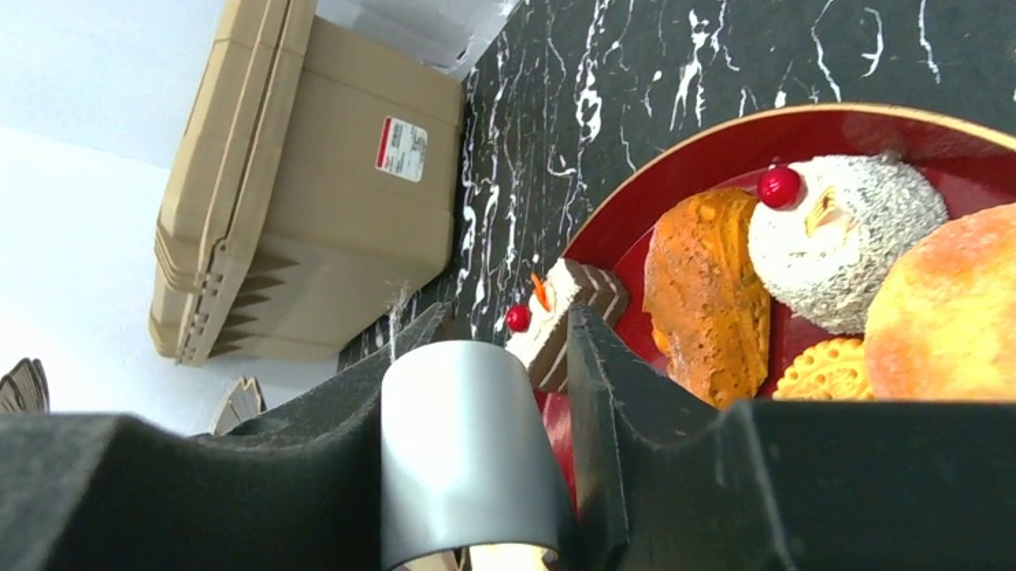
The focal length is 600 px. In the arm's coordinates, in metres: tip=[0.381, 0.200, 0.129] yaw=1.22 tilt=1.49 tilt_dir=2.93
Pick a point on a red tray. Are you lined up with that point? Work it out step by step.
Red tray: at (983, 167)
Going straight down, the gripper lands at: (776, 379)
Error right in the picture ≈ 0.077 m
Error up in the picture ≈ 0.035 m
Picture right, in the arm's axes = (cos(yaw), sin(yaw)) = (cos(1.22), sin(1.22)) = (0.344, 0.939)
Picture up, in the arm's axes = (-sin(yaw), cos(yaw)) = (-0.939, 0.344)
Move = error right * picture right + error up * picture up = 0.077 * (0.344, 0.939) + 0.035 * (-0.939, 0.344) = (-0.006, 0.084) m
Goal = tip + move = (0.381, 0.200) + (-0.006, 0.084) = (0.375, 0.284) m
Length of the move = sqrt((-0.006)^2 + 0.084^2) = 0.084 m
Lined up (within 0.02 m)? 0.084 >= 0.02, so no
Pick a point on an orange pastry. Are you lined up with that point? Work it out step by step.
Orange pastry: at (992, 327)
Going straight down, the gripper lands at: (776, 379)
Error right in the picture ≈ 0.072 m
Error up in the picture ≈ -0.014 m (measured parallel to the ground, though from here the point appears above the landing spot)
Picture right, in the arm's axes = (cos(yaw), sin(yaw)) = (cos(1.22), sin(1.22)) = (0.344, 0.939)
Picture up, in the arm's axes = (-sin(yaw), cos(yaw)) = (-0.939, 0.344)
Move = error right * picture right + error up * picture up = 0.072 * (0.344, 0.939) + (-0.014) * (-0.939, 0.344) = (0.038, 0.063) m
Goal = tip + move = (0.381, 0.200) + (0.038, 0.063) = (0.419, 0.263) m
Length of the move = sqrt(0.038^2 + 0.063^2) = 0.074 m
Lined up (within 0.02 m)? 0.074 >= 0.02, so no
